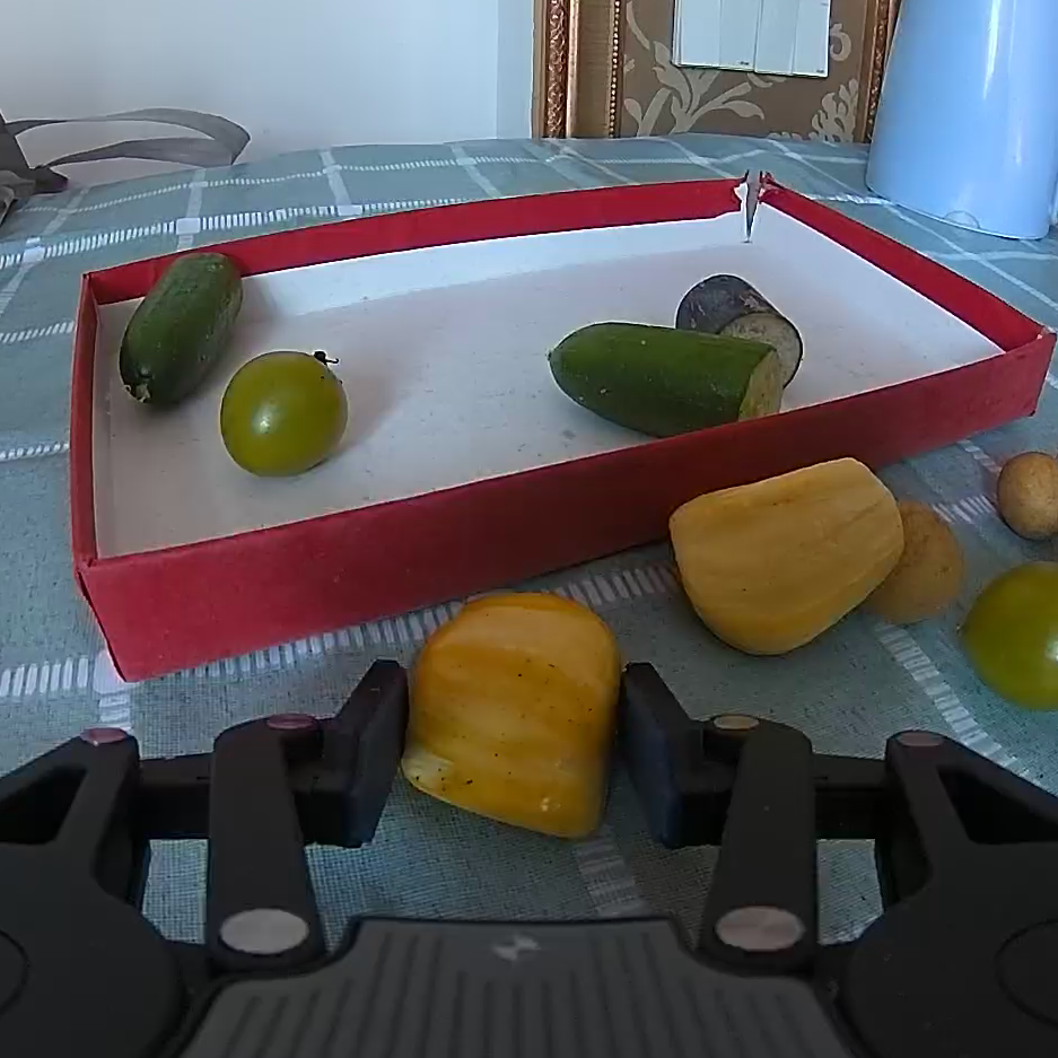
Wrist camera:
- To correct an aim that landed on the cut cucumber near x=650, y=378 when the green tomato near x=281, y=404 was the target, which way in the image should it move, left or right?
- left
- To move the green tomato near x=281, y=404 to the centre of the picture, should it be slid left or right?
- right
